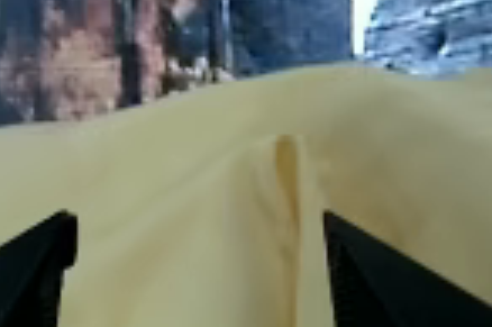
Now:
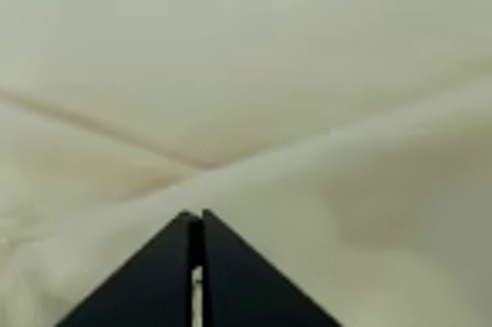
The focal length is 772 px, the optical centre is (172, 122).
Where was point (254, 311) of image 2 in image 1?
on the gripper
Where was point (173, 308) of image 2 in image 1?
on the gripper
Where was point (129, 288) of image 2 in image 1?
on the gripper
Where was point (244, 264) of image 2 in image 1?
on the gripper
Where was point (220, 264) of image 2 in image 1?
on the gripper
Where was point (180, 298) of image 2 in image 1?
on the gripper
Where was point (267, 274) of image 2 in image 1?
on the gripper
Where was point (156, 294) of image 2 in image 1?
on the gripper
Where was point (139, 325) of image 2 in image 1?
on the gripper
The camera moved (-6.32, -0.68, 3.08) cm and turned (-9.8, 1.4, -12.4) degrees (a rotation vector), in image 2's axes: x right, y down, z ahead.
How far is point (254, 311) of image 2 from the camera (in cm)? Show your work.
Same point in image 1: it moves with the camera, so can't triangulate
Estimated depth ≈ 11.7 cm
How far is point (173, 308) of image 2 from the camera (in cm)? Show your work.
Same point in image 1: it moves with the camera, so can't triangulate
Estimated depth ≈ 11.8 cm
